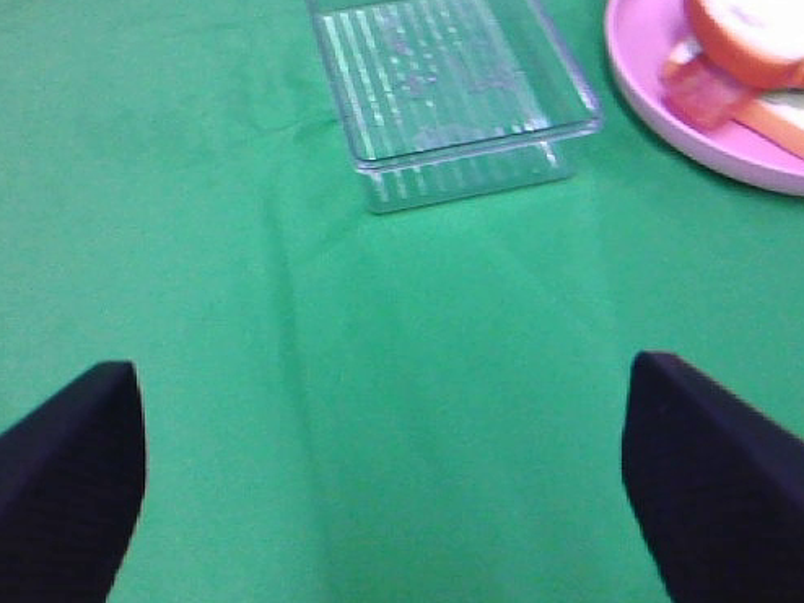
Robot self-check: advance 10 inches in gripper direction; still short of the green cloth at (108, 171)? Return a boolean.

true

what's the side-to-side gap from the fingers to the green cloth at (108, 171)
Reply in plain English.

My estimate is 5.9 inches to the left.

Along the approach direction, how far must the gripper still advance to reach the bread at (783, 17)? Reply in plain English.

Around 13.6 inches forward.

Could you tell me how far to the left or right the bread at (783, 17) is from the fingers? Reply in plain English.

Something like 8.9 inches to the right.

